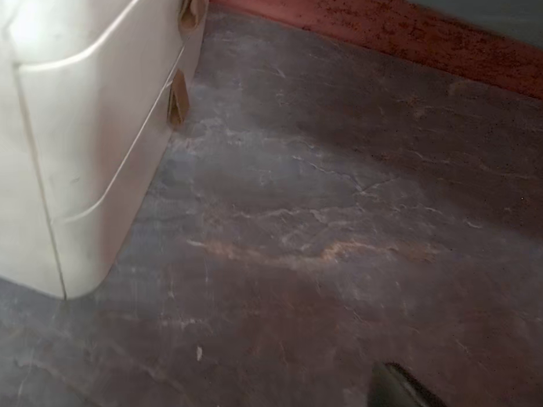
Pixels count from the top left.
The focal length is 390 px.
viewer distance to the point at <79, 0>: 95 mm
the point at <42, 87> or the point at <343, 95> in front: the point at <42, 87>
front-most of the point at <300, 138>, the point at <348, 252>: the point at <348, 252>
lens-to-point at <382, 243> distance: 305 mm
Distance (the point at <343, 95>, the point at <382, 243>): 156 mm
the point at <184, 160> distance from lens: 294 mm
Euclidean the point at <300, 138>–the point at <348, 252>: 103 mm
